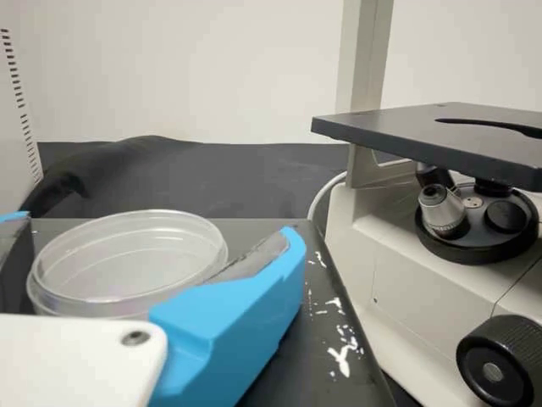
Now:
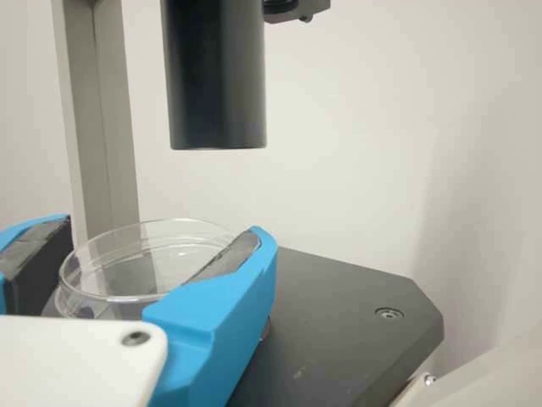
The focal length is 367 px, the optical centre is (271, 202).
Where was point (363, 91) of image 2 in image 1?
out of view
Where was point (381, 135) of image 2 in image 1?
out of view
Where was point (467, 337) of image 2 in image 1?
out of view
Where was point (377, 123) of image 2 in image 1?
out of view
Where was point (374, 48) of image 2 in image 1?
out of view
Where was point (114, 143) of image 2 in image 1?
[375, 39]
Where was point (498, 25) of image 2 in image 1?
out of view
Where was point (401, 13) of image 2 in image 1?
out of view
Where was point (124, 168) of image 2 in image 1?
[375, 62]
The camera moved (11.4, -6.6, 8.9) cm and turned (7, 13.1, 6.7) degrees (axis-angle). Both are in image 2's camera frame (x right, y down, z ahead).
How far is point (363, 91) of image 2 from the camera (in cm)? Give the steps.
Same point in image 1: out of view, so can't triangulate
Estimated depth ~ 41.7 cm
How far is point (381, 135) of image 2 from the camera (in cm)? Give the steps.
Same point in image 1: out of view, so can't triangulate
Estimated depth ~ 41.7 cm
